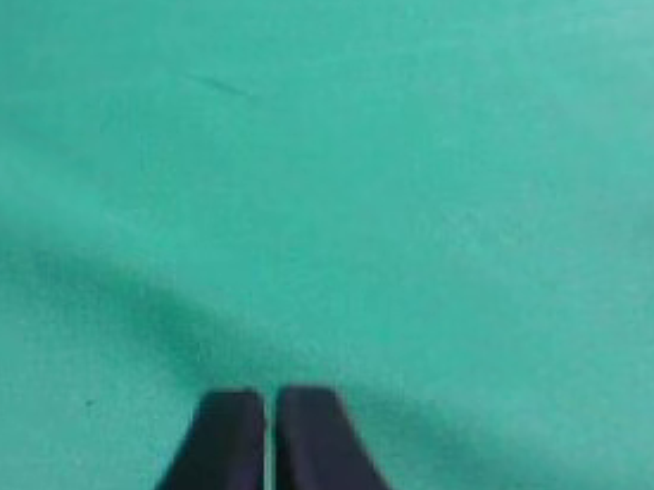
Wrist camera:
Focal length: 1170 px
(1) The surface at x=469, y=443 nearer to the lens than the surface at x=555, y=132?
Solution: Yes.
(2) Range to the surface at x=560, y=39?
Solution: 36.0 centimeters.
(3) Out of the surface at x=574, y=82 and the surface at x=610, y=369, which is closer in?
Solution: The surface at x=610, y=369.
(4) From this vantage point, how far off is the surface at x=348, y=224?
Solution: 31.6 centimeters.
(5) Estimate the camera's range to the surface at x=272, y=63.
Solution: 36.1 centimeters.
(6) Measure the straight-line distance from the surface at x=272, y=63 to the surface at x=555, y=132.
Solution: 8.9 centimeters.
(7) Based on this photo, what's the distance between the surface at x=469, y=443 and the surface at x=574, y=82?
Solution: 12.6 centimeters.
